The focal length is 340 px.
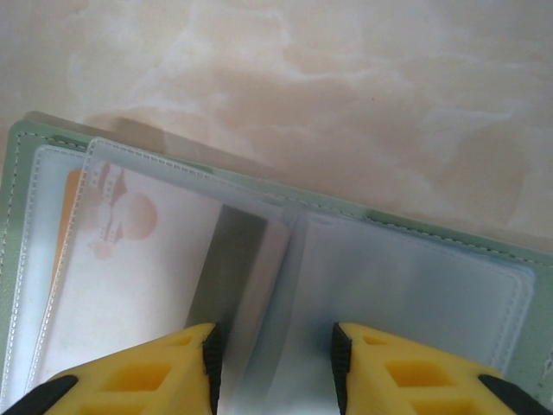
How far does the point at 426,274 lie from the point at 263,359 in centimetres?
4.9

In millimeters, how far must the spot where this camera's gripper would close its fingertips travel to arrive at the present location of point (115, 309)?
47

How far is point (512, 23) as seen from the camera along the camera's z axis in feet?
0.274

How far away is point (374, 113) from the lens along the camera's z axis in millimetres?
89

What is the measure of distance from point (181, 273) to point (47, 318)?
0.049 metres

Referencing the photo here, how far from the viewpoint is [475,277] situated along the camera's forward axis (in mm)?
86

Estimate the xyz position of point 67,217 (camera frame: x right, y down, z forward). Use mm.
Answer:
(-62, 2, 100)

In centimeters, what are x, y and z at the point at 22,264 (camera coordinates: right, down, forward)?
(-7.8, 1.6, 10.3)

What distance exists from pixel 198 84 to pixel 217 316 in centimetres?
6.3

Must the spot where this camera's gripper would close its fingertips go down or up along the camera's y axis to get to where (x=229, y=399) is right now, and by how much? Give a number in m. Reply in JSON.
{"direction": "down", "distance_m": 0.017}

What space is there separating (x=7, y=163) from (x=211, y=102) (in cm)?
6.5

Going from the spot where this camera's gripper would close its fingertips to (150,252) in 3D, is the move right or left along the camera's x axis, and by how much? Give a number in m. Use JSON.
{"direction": "left", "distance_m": 0.035}

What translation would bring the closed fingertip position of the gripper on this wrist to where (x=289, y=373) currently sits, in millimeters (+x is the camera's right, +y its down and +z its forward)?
(3, 9, -1)

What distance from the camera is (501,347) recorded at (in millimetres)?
87

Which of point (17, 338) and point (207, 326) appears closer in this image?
point (207, 326)

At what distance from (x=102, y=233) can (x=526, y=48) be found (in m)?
0.121

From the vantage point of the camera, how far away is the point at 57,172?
98mm

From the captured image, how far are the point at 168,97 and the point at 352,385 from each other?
86mm

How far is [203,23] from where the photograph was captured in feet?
0.295

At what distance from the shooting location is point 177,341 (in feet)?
0.259

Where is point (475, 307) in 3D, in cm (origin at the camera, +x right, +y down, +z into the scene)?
(5.1, 2.5, 8.7)

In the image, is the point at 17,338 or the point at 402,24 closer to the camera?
the point at 402,24

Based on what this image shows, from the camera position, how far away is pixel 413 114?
0.290 ft

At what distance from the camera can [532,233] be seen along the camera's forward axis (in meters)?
0.089
